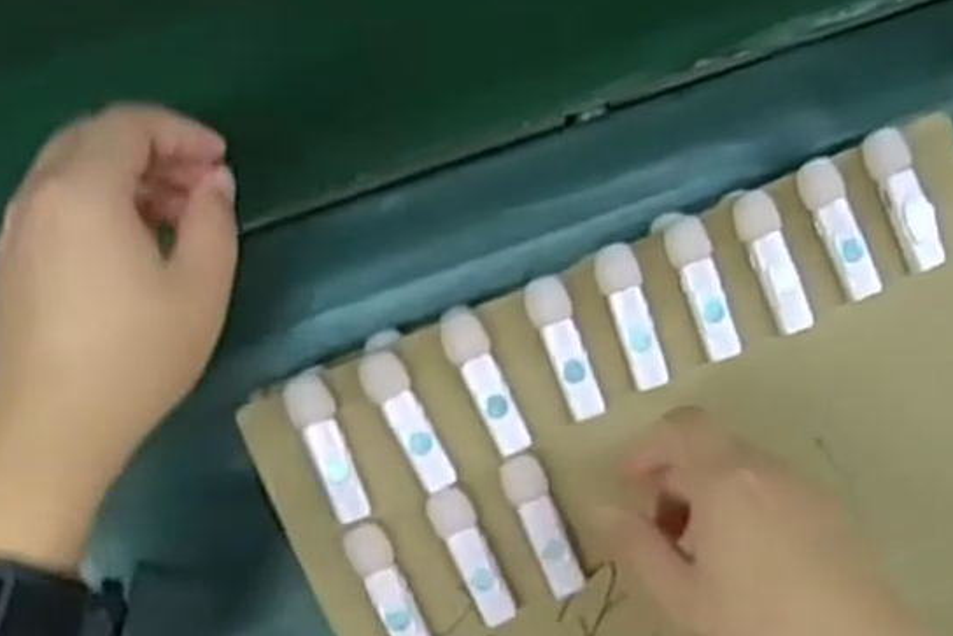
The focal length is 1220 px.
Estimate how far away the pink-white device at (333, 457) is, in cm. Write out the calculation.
Edge pixels: (300, 374), (353, 524)
Physical span ≈ 6.9 cm
Span in the image = √((353 − 300)² + (524 − 374)²) = 159 px
Depth = focal length × physical span ÷ span in the image = 1220 × 6.9 ÷ 159 = 52.9 cm
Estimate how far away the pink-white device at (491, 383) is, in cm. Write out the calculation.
Edge pixels: (450, 310), (526, 452)
Physical span ≈ 7.0 cm
Span in the image = √((526 − 450)² + (452 − 310)²) = 161 px
Depth = focal length × physical span ÷ span in the image = 1220 × 7.0 ÷ 161 = 53.0 cm
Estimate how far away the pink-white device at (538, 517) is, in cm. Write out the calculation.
Edge pixels: (513, 455), (571, 598)
Physical span ≈ 6.9 cm
Span in the image = √((571 − 513)² + (598 − 455)²) = 154 px
Depth = focal length × physical span ÷ span in the image = 1220 × 6.9 ÷ 154 = 54.7 cm
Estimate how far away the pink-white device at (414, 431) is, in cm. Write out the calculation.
Edge pixels: (370, 350), (440, 492)
Physical span ≈ 6.9 cm
Span in the image = √((440 − 370)² + (492 − 350)²) = 158 px
Depth = focal length × physical span ÷ span in the image = 1220 × 6.9 ÷ 158 = 53.3 cm
